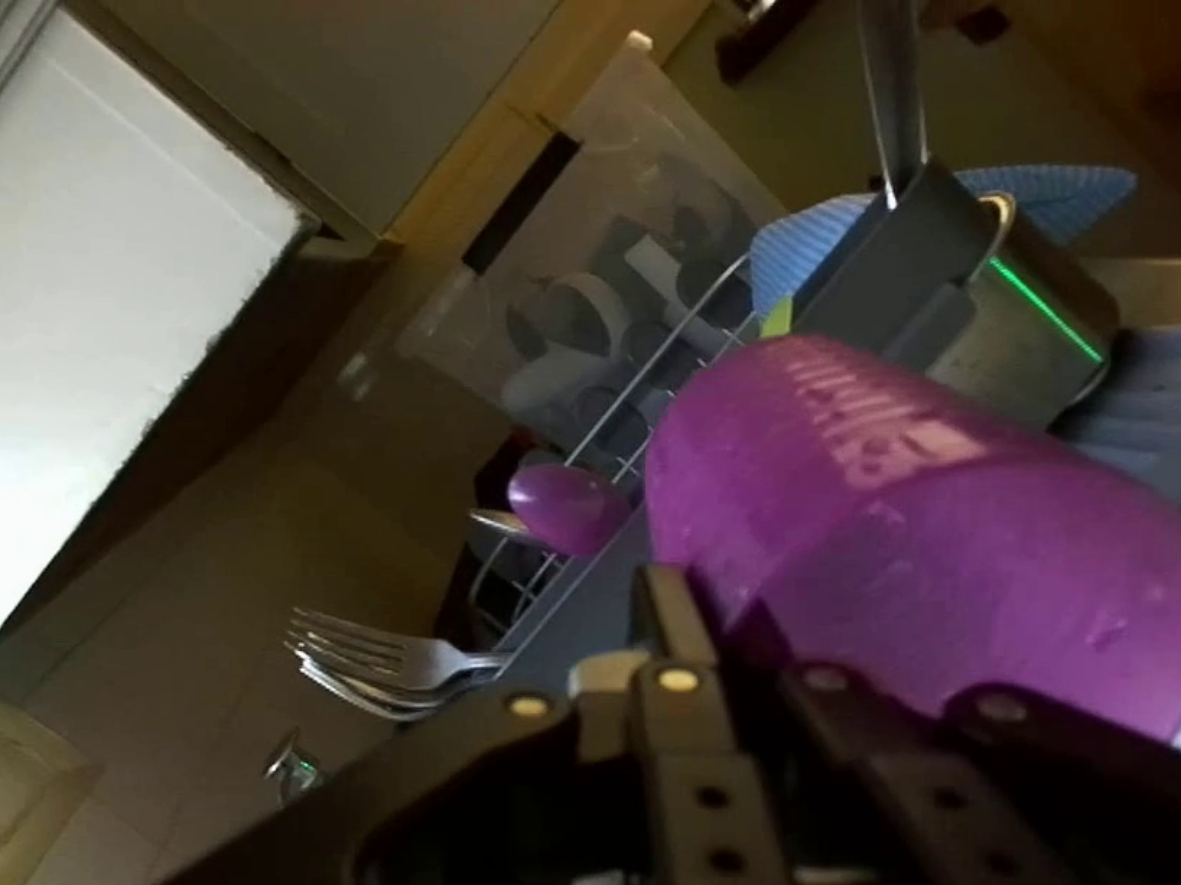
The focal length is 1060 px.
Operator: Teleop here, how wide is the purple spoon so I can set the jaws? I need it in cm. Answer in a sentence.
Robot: Side to side, the width of the purple spoon is about 4.4 centimetres.
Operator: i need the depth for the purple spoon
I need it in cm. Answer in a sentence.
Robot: The depth of the purple spoon is 40.8 centimetres.
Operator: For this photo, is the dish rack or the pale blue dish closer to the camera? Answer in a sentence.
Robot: Measured from the camera, the closer of the dish rack and the pale blue dish is the dish rack.
